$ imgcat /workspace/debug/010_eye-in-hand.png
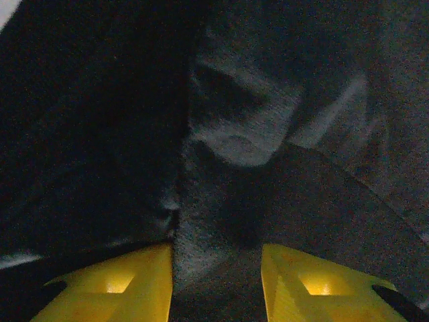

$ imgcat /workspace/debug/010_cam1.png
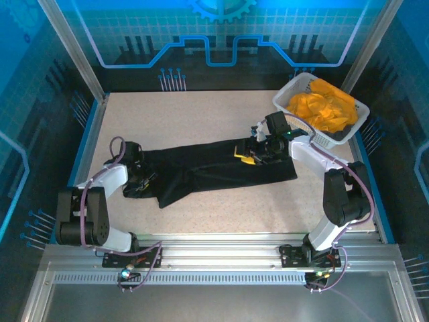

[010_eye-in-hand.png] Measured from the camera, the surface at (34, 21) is 7 centimeters away.
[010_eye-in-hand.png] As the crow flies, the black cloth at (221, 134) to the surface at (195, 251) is 4 centimeters.
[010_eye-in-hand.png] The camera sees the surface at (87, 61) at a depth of 7 centimeters.
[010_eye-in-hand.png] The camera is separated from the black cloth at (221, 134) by 8 centimeters.
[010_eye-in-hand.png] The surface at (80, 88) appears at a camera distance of 8 centimeters.
